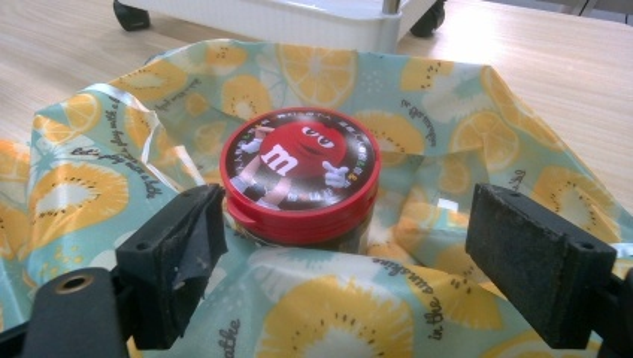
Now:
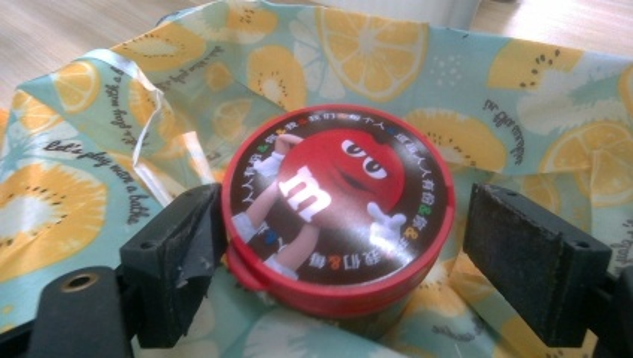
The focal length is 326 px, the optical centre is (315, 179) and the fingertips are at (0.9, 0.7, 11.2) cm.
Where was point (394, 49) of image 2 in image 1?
[335, 70]
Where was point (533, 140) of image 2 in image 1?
[440, 127]
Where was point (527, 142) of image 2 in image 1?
[436, 129]
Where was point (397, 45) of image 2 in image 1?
[337, 66]
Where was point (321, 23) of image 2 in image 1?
[280, 54]
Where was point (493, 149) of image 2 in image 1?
[413, 136]
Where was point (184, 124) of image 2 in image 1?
[169, 143]
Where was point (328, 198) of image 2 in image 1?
[296, 161]
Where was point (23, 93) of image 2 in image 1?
[41, 117]
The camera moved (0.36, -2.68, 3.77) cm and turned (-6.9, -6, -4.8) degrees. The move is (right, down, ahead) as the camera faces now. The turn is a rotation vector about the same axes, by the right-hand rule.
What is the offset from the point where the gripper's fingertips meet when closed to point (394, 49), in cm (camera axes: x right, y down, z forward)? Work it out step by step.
Match in image 1: (335, 70)
Lens distortion: small
With the camera's turn undone = (335, 70) rotated by (6.9, 6, 4.8) degrees = (383, 26)
Disparity in y = 26 - 49 = -23 px
Pixels from centre = 26 - 179 = -153 px
Depth = (focal length * move down - pixels from centre * move ahead) / disparity = (326 * (-2.68) - (-153) * 3.77) / (-23) = (-873.68 - (-576.81)) / (-23) = -296.87 / (-23) = 12.9 cm
Right of the camera = (x - centre x) * depth / focal length = (394 - 315) * 12.9 / 326 = 3.1 cm
Down from the camera = (y - centre y) * depth / focal length = (49 - 179) * 12.9 / 326 = -5.1 cm
Offset = (right, down, depth) - fingertips = (3.1, -5.1, 12.9) - (0.9, 0.7, 11.2) = (2.2, -5.8, 1.7) cm
Is that point where the fingertips would close? no
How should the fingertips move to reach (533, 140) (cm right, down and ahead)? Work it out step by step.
Match in image 1: (440, 127)
Lens distortion: small
With the camera's turn undone = (440, 127) rotated by (6.9, 6, 4.8) degrees = (491, 95)
Disparity in y = 95 - 140 = -45 px
Pixels from centre = 95 - 179 = -84 px
Depth = (focal length * move down - pixels from centre * move ahead) / disparity = (326 * (-2.68) - (-84) * 3.77) / (-45) = (-873.68 - (-316.68)) / (-45) = -557 / (-45) = 12.4 cm
Right of the camera = (x - centre x) * depth / focal length = (533 - 315) * 12.4 / 326 = 8.3 cm
Down from the camera = (y - centre y) * depth / focal length = (140 - 179) * 12.4 / 326 = -1.5 cm
Offset = (right, down, depth) - fingertips = (8.3, -1.5, 12.4) - (0.9, 0.7, 11.2) = (7.4, -2.2, 1.2) cm
Is that point where the fingertips would close? no
